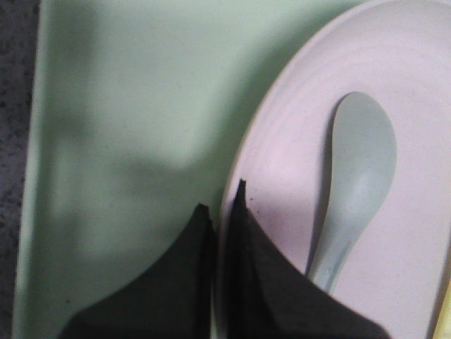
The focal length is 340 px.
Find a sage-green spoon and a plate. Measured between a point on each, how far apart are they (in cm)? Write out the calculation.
Sage-green spoon: at (363, 143), depth ≈ 16.1 cm
Plate: at (385, 49), depth ≈ 17.7 cm
Difference in the image plane ≈ 5.1 cm
Depth difference = 17.7 - 16.1 = 1.6 cm
Distance = sqrt(difference in the image plane^2 + depth difference^2) = sqrt(5.1^2 + 1.6^2) = 5.3 cm
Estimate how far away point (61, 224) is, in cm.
10.8
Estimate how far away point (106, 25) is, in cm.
11.7
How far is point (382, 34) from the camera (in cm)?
17.0
